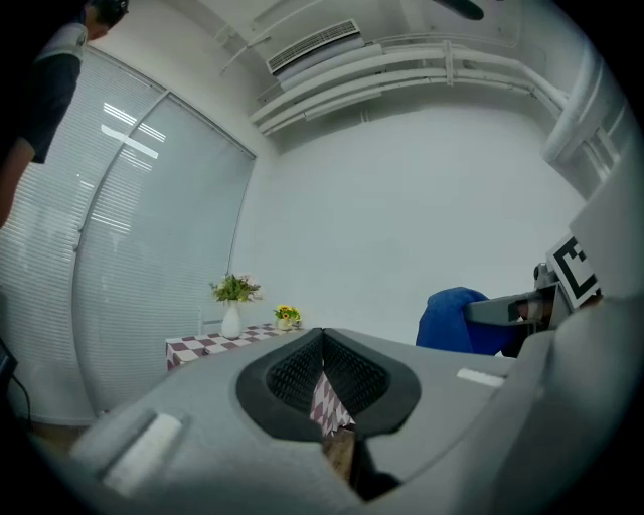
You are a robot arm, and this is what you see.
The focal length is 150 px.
Measured from the camera, the spot at pixel (284, 290) is 1.091 m away.
The camera is separated from the spot at pixel (376, 243) by 0.889 m.
From the viewpoint of this photo, the spot at pixel (332, 128) is 1.172 m away.
From the viewpoint of this photo, the spot at pixel (388, 368) is 0.055 m away.
The distance from the camera to the spot at pixel (333, 218) is 1.028 m.
Measured point to point, the spot at pixel (332, 128) and the spot at pixel (333, 218) are 0.952 m apart.
The distance between the lens and the spot at pixel (304, 225) is 1.109 m.
The picture puts the spot at pixel (244, 159) at a depth of 1.049 m.
